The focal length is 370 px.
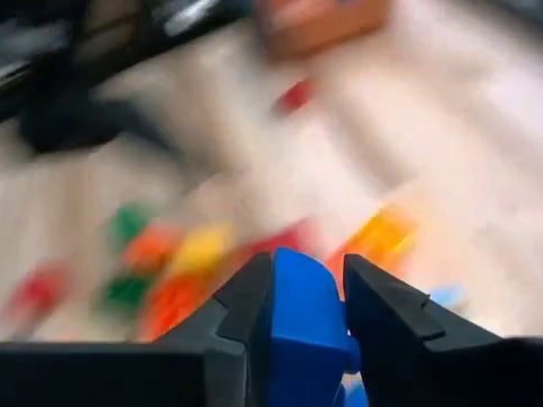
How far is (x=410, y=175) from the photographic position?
0.308 m

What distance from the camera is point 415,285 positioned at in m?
0.256

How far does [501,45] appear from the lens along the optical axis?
36.7 cm

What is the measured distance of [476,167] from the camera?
0.296 m

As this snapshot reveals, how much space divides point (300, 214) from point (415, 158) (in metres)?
0.111

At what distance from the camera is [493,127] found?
0.314m

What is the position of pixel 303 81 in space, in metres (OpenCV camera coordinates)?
(0.037, -0.137, 0.413)

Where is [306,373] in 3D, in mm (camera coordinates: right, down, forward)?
(8, 37, 79)

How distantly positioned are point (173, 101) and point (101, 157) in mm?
111

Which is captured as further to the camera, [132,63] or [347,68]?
[132,63]

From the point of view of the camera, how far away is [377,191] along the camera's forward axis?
30.8 centimetres

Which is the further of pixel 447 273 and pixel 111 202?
pixel 111 202

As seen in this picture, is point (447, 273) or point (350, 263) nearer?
point (350, 263)

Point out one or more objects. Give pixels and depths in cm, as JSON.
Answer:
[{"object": "blue block", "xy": [298, 328], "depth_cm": 8.1}]

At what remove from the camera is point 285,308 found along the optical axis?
0.087 m

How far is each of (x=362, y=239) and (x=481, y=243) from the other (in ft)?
0.281

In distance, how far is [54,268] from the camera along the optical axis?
0.350m

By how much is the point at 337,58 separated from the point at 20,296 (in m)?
0.400
